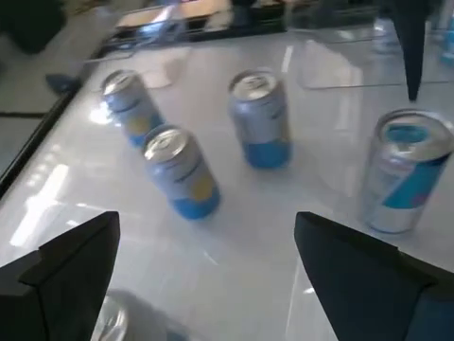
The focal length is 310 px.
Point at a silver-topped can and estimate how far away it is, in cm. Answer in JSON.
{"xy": [255, 89], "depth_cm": 33.0}
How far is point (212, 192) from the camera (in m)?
0.376
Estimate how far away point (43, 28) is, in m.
3.351
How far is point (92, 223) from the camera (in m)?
0.093
